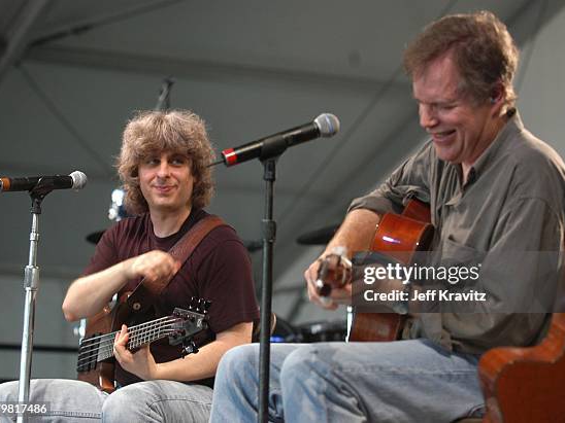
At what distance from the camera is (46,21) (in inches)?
523

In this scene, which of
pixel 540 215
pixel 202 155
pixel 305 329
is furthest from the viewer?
pixel 305 329

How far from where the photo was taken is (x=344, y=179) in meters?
15.1

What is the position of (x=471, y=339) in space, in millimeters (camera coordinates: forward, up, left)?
(4673, -316, -468)

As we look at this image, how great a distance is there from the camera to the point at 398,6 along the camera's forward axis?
13.5 m

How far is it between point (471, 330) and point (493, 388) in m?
0.30

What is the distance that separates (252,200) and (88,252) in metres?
1.36

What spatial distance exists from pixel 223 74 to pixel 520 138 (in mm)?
9387

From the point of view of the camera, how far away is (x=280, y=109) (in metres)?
14.5

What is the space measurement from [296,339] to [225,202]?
11.2 feet

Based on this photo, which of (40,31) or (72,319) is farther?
(40,31)

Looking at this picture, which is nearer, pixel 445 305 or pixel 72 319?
pixel 445 305

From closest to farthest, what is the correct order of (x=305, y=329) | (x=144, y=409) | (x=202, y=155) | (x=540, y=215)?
1. (x=540, y=215)
2. (x=144, y=409)
3. (x=202, y=155)
4. (x=305, y=329)

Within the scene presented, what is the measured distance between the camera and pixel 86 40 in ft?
45.1

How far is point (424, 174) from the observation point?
18.8ft

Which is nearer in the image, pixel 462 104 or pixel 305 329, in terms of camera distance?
pixel 462 104

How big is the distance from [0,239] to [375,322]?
966 cm

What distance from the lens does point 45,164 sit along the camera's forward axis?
14.3 metres

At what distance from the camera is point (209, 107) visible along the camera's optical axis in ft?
46.8

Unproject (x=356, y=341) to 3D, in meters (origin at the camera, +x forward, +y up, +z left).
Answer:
(5.25, -0.36, -0.20)

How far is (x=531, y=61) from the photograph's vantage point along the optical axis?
42.9ft

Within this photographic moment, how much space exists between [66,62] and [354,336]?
8894 millimetres

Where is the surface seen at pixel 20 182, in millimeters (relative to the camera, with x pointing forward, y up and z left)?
(6584, 100, 913)
